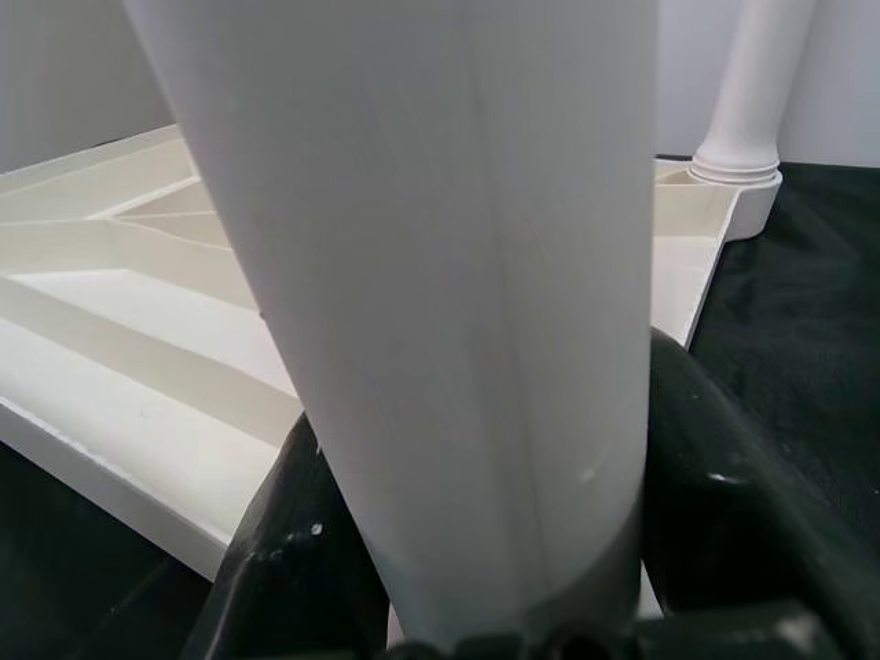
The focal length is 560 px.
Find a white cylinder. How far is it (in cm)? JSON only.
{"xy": [737, 151], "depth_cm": 37.5}
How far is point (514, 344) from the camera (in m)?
0.055
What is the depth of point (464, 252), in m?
0.053
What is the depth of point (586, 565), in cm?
6.0
